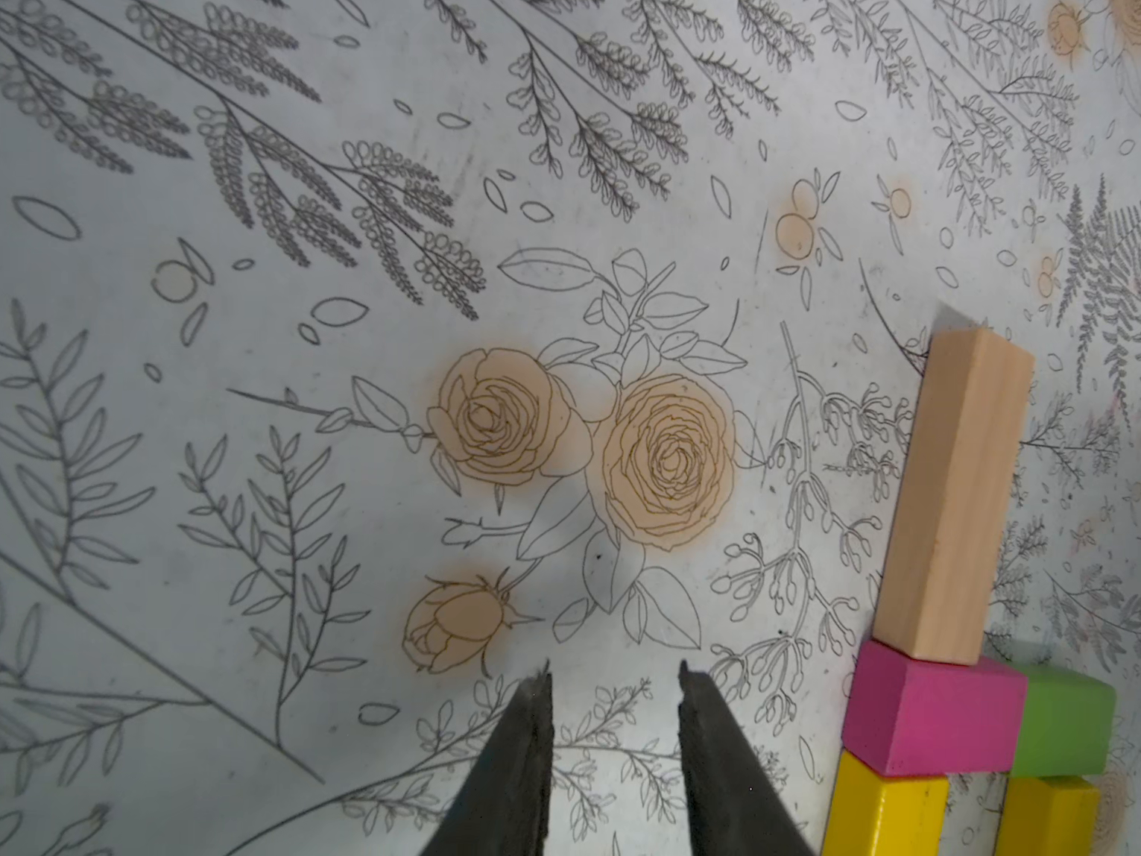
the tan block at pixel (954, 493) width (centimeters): 3.1
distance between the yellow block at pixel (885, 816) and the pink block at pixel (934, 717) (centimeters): 2.8
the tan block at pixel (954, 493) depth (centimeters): 13.9
